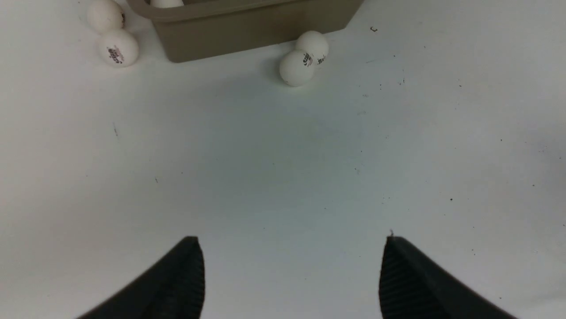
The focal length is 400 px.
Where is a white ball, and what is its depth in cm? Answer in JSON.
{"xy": [311, 41], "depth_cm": 46.1}
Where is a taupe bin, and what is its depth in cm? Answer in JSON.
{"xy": [209, 28], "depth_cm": 40.9}
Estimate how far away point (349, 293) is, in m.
0.339
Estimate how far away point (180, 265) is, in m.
0.095
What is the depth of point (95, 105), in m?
0.405
